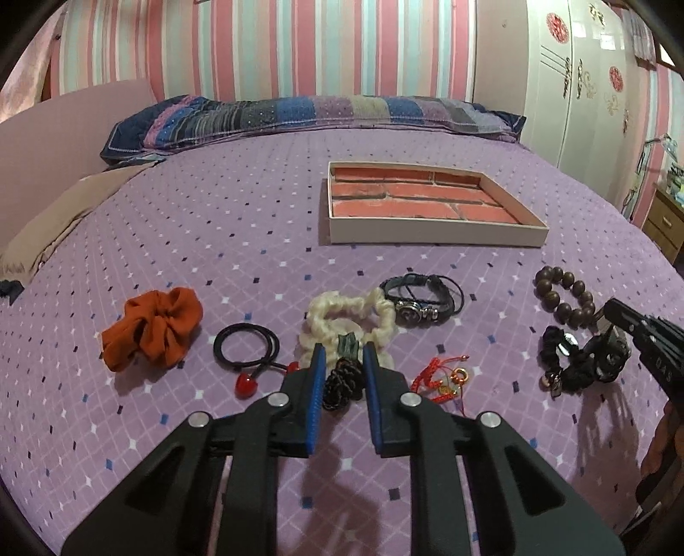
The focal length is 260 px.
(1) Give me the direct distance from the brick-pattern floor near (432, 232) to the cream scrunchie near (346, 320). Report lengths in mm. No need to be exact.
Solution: About 167 millimetres
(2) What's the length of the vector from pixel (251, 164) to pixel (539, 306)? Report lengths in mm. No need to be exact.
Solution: About 677 millimetres
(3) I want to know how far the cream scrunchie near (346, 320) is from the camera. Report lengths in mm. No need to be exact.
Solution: About 215 millimetres
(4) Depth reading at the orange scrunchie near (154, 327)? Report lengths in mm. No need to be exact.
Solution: About 155 millimetres
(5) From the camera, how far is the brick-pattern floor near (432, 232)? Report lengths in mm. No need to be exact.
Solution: About 305 millimetres
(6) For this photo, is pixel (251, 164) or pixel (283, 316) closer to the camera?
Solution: Pixel (283, 316)
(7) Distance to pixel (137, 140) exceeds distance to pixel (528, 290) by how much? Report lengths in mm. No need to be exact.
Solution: About 625 millimetres
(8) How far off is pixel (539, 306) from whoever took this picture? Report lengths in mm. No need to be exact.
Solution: About 227 millimetres
